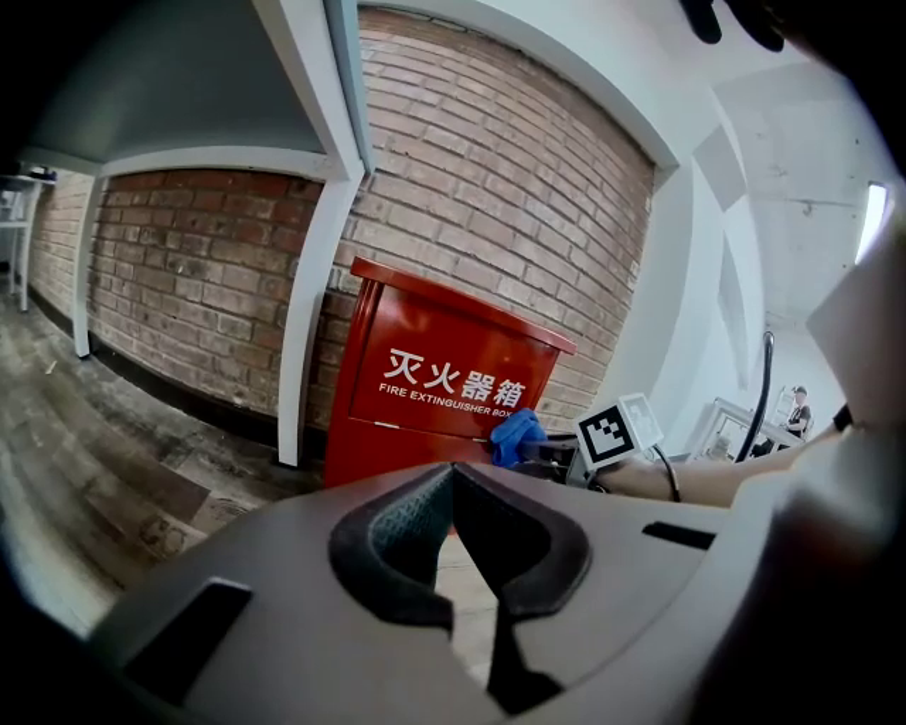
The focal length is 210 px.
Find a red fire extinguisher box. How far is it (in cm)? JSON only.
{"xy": [439, 366], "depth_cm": 29.6}
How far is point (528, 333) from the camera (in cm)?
30.4
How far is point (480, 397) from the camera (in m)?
0.326
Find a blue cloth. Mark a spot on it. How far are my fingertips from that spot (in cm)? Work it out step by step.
Where the fingertips would meet: pixel (467, 457), depth ≈ 11.0 cm
Blue cloth: pixel (520, 426), depth ≈ 34.0 cm
Ahead = object depth − fingertip depth = 34.0 − 11.0 = 23.0 cm
Right of the fingertips ≈ 10.5 cm
Down from the fingertips ≈ 6.0 cm
Straight-line distance = √(ahead² + right² + down²) = √(23.0² + 10.5² + 6.0²) = 26.0 cm
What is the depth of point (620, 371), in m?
0.667
